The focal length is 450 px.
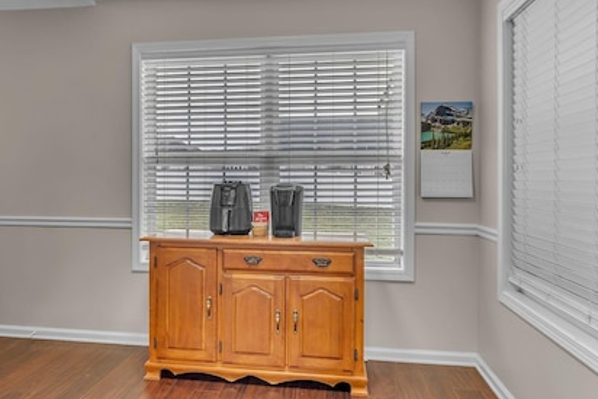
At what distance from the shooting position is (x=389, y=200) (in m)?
3.16

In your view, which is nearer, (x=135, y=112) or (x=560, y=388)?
(x=560, y=388)

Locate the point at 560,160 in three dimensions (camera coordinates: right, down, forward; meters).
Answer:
(1.17, -0.18, 2.06)

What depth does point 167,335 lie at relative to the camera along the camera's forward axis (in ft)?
9.07

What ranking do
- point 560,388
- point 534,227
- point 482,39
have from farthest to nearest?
point 482,39
point 534,227
point 560,388

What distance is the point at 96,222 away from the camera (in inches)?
131

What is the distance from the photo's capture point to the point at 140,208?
3.29 metres

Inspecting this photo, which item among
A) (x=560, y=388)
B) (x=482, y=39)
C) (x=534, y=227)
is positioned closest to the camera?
(x=560, y=388)

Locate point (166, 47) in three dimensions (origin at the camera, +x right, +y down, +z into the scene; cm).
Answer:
(-98, -112, 321)

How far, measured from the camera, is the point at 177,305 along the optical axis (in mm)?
2755

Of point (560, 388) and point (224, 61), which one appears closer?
point (560, 388)

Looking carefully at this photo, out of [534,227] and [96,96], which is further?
[96,96]

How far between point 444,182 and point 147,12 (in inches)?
97.3

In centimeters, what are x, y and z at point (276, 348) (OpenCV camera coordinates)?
(-14, 89, 270)

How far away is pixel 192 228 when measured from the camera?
331 cm

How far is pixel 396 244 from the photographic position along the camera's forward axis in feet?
10.4

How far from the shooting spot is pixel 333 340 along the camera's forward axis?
105 inches

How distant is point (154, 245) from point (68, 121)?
1.35 meters

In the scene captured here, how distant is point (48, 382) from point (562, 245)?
9.58ft

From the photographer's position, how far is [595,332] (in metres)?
1.80

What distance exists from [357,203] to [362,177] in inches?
7.3

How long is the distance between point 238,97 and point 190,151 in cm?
53

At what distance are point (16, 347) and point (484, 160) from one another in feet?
11.6
